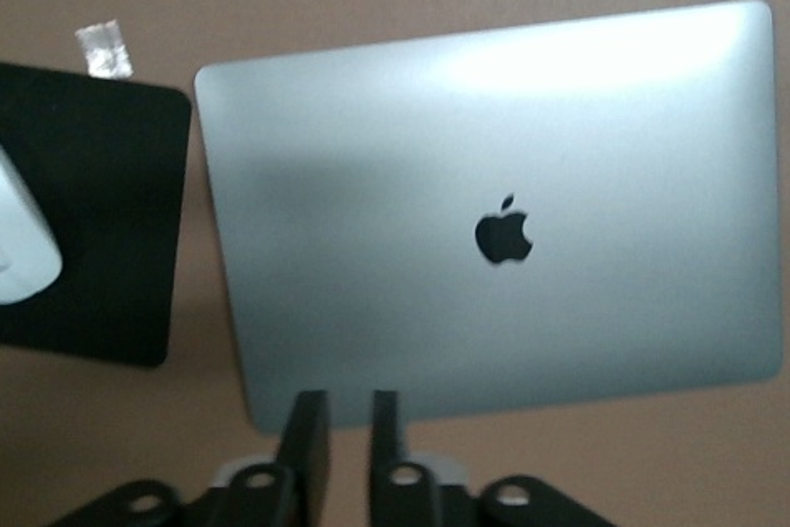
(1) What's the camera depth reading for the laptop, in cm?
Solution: Close to 34.8 cm.
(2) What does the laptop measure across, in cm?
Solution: I'd estimate 21.0 cm.
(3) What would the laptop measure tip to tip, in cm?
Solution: around 30.3 cm
